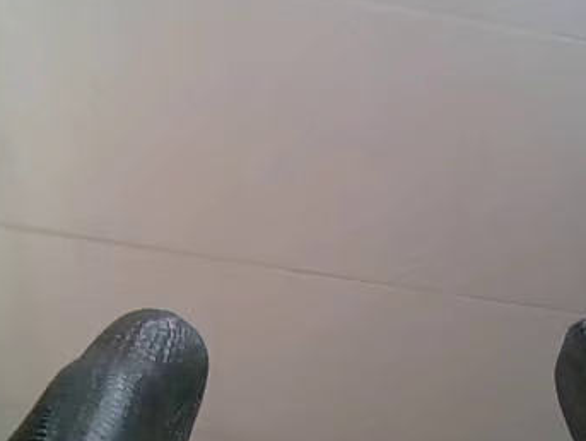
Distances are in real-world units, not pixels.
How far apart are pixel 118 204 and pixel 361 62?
244mm

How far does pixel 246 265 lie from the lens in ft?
2.065

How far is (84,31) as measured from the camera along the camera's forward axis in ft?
1.686

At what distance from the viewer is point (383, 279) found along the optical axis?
2.036ft

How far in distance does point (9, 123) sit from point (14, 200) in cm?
7.8

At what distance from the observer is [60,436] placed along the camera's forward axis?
0.066 m

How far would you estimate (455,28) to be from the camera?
480 mm

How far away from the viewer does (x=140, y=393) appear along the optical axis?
3.04 inches

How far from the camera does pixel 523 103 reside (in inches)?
19.92

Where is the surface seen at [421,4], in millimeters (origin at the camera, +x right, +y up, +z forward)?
(87, 146, 474)

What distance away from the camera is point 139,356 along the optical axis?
0.275 feet

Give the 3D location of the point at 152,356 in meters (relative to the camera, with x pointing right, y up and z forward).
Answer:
(-0.017, -0.017, 0.085)

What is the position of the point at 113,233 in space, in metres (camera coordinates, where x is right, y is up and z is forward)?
(-0.158, -0.012, 0.624)

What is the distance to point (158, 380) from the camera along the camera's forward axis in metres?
0.083

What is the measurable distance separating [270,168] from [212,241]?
97mm
